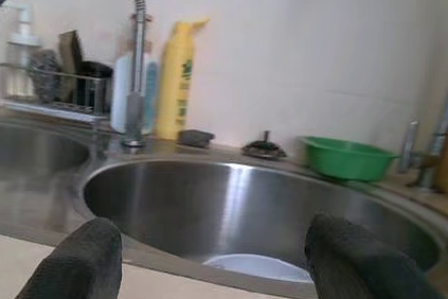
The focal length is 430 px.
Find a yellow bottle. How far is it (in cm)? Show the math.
Position in the image: (177, 56)
Endpoints: (163, 138), (188, 22)
Size in the image = sqrt((188 - 163)**2 + (138 - 22)**2) = 119 px
Physical size ~ 19.1 cm
Depth = focal length * physical size / size in the image = 430 * 19.1 / 119 = 69.0 cm
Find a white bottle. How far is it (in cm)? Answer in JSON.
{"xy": [22, 44], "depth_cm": 74.6}
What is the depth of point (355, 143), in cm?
70.2
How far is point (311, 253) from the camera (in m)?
0.101
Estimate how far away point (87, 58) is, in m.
0.774
